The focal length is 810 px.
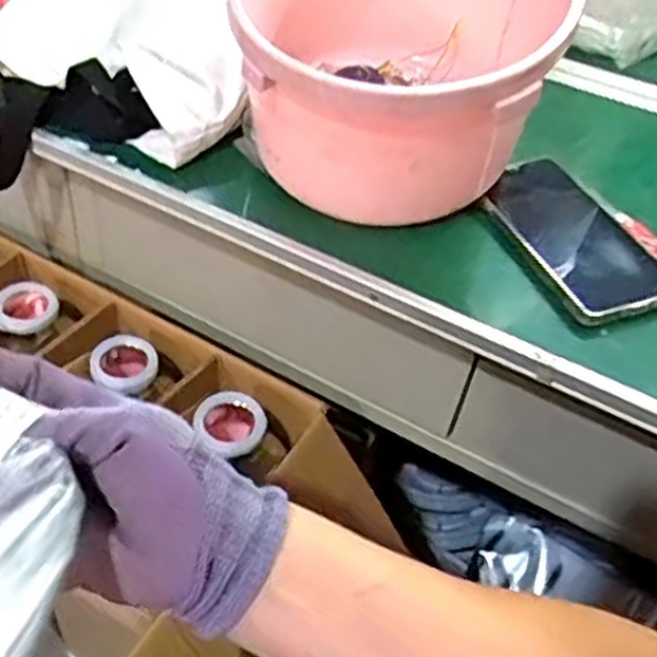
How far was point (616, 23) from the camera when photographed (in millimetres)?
825

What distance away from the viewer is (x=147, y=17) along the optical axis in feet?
2.23

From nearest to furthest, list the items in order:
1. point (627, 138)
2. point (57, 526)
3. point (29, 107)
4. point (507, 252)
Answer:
point (57, 526) → point (507, 252) → point (29, 107) → point (627, 138)

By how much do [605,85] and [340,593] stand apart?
24.50 inches

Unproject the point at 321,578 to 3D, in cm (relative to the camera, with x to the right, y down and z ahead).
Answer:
(-0.3, 10.3, 33.1)

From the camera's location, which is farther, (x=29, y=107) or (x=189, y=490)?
(x=29, y=107)

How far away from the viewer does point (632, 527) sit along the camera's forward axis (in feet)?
2.04

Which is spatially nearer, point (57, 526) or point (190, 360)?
point (57, 526)

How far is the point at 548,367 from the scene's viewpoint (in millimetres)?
529

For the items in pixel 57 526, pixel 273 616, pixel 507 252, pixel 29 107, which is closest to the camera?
pixel 57 526

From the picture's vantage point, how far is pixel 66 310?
0.77 meters

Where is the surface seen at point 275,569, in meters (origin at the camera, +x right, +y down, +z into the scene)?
(-0.022, 0.098, 0.324)

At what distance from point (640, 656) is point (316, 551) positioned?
143 mm

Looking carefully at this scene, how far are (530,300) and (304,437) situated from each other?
0.21m

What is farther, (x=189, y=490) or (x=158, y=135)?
(x=158, y=135)

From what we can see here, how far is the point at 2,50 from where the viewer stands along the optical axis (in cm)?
68.0

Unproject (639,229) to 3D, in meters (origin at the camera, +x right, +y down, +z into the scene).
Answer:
(0.222, -0.069, 0.629)

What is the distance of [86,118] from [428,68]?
285mm

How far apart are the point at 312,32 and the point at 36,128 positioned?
0.24 m

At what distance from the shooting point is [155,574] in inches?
12.22

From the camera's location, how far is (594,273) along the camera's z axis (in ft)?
1.89

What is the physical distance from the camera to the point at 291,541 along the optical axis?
1.090 feet

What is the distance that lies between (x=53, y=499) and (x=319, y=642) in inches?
4.90
